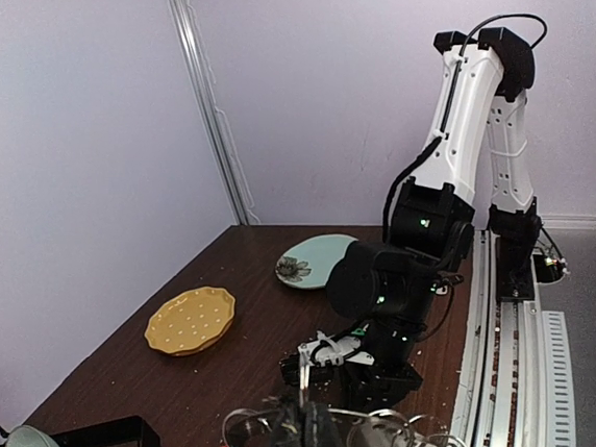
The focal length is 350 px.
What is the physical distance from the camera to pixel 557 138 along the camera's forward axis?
1.963 feet

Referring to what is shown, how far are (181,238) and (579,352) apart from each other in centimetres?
90.8

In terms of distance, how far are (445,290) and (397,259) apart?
1.113 ft

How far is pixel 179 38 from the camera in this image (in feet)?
2.840

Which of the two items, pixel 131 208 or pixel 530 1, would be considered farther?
pixel 131 208

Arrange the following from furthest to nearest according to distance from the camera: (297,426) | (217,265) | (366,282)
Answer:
(217,265)
(366,282)
(297,426)

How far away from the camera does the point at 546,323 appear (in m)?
0.435

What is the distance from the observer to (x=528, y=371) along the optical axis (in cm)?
37.6

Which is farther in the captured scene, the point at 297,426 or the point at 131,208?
the point at 131,208

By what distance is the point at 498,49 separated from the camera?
12.22 inches

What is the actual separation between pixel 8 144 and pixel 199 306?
51.3 cm

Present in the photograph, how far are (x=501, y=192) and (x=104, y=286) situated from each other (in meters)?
0.797

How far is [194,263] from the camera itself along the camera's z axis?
0.912m

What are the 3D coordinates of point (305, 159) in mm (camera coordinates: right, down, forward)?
(21, -169, 925)

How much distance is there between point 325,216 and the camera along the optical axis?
0.983 meters

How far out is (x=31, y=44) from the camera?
507mm

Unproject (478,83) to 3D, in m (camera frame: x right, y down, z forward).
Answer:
(0.192, -0.151, 0.321)

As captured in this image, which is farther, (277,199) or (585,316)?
(277,199)

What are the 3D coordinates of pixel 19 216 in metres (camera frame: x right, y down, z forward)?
(-0.530, -0.020, 0.523)

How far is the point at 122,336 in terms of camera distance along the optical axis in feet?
2.227

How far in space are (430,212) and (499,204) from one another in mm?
259

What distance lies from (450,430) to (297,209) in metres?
0.755

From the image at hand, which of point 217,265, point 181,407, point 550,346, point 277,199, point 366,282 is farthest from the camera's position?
point 277,199
